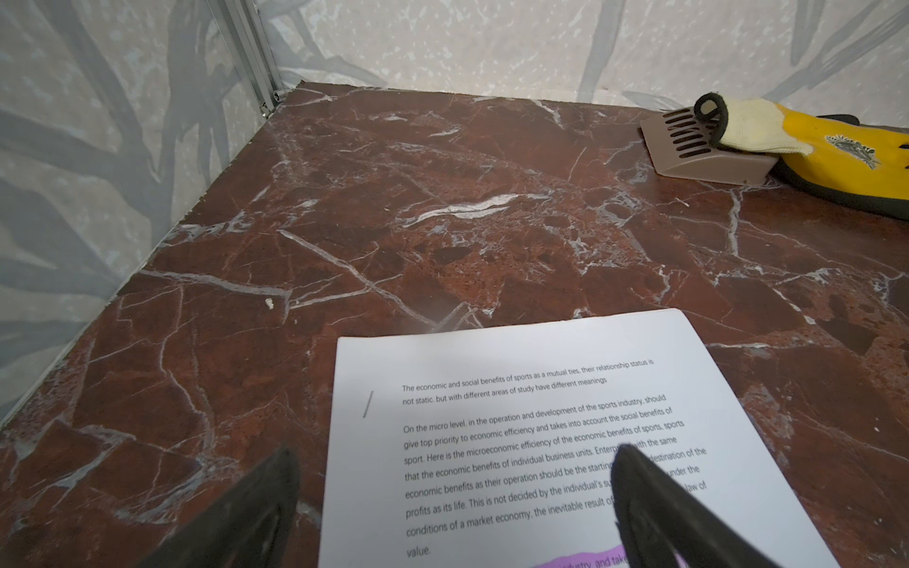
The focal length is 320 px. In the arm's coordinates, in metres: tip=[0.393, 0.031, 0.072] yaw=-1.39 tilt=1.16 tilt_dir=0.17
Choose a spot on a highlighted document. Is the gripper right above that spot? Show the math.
Highlighted document: pixel (516, 354)
Where the gripper would land: (450, 497)
Offset right in the picture ~ 0.039 m
Offset up in the picture ~ 0.066 m
Picture right, in the arm's axes = (cos(yaw), sin(yaw)) = (cos(-1.39), sin(-1.39)) = (0.180, -0.984)
Picture up, in the arm's axes = (-sin(yaw), cos(yaw)) = (0.984, 0.180)
Move = offset right * picture right + offset up * picture up = 0.039 * (0.180, -0.984) + 0.066 * (0.984, 0.180) = (0.072, -0.026) m
Goal = tip + move = (0.393, 0.031) + (0.072, -0.026) = (0.465, 0.005) m
Distance to move = sqrt(0.072**2 + (-0.026)**2) = 0.077 m
Lined up (within 0.02 m)? 0.077 >= 0.02, so no
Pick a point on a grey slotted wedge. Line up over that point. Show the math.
Grey slotted wedge: pixel (699, 142)
Where the gripper would land: (450, 497)
Offset right in the picture ~ 0.222 m
Offset up in the picture ~ 0.249 m
Picture right, in the arm's axes = (cos(yaw), sin(yaw)) = (cos(-1.39), sin(-1.39)) = (0.180, -0.984)
Picture up, in the arm's axes = (-sin(yaw), cos(yaw)) = (0.984, 0.180)
Move = offset right * picture right + offset up * picture up = 0.222 * (0.180, -0.984) + 0.249 * (0.984, 0.180) = (0.285, -0.174) m
Goal = tip + move = (0.393, 0.031) + (0.285, -0.174) = (0.678, -0.143) m
Distance to move = sqrt(0.285**2 + (-0.174)**2) = 0.334 m
Lined up to begin with (within 0.02 m)? 0.334 >= 0.02, so no
